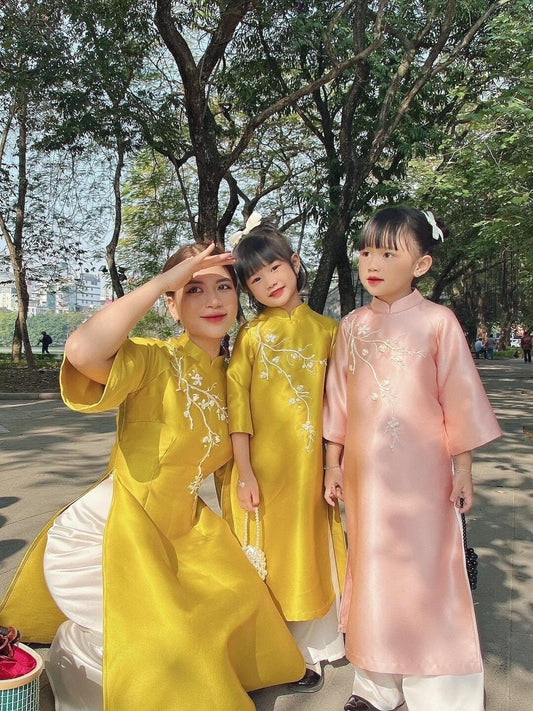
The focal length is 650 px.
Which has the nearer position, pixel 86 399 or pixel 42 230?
pixel 86 399

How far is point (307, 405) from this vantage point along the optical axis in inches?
88.9

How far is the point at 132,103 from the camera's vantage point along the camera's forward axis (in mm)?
10367

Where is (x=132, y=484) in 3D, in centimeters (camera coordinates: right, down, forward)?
(-40, 39, 194)

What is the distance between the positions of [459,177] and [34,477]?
7.23 m

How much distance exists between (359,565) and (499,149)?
7.74 metres

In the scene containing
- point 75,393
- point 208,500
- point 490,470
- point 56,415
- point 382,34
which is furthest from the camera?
point 56,415

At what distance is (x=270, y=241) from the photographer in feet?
7.48

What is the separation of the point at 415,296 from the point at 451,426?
0.44m

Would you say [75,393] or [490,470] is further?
[490,470]

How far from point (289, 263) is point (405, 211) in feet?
1.45

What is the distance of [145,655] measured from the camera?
1694mm

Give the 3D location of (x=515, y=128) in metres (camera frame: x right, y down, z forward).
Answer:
(3.02, -2.75, 7.85)

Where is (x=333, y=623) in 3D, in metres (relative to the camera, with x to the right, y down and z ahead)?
(0.24, 0.97, 2.34)

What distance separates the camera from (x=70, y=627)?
6.65 feet

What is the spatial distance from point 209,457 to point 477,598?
1.69 meters

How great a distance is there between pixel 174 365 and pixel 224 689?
36.7 inches

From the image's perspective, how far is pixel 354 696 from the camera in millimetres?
2102

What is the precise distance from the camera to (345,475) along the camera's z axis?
218 centimetres

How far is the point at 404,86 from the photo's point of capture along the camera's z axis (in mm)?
10070

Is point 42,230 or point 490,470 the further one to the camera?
point 42,230

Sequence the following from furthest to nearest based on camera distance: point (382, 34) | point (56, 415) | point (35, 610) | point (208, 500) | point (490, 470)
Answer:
1. point (56, 415)
2. point (382, 34)
3. point (490, 470)
4. point (208, 500)
5. point (35, 610)

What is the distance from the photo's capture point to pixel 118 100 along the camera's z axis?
32.9 ft
